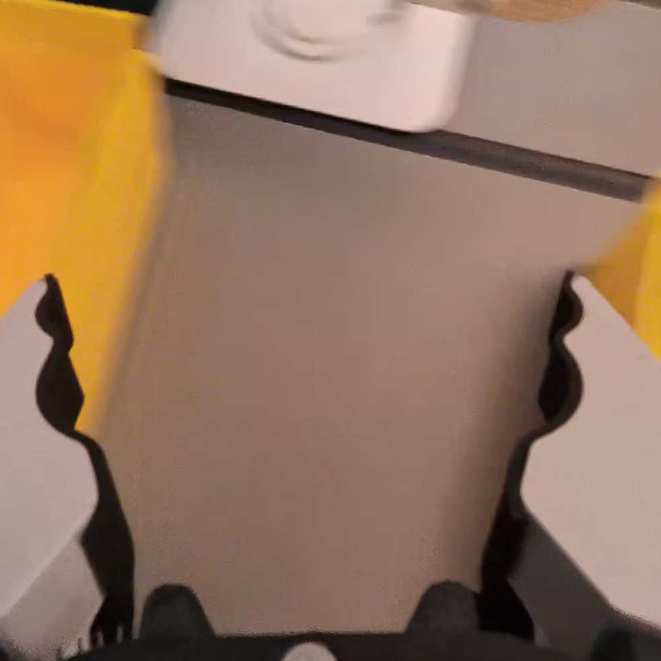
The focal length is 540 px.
distance pixel (529, 279) and pixel (642, 58)
[inches] Answer: 8
distance pixel (207, 184) and pixel (257, 37)
[inches] Answer: 5
distance pixel (490, 201) and pixel (487, 421)
[inches] Answer: 6
I want to know how far pixel (487, 421) is from the camera. [inches] Answer: 14
How far off is pixel (257, 37) from whoever took this picture? [inches] Answer: 16
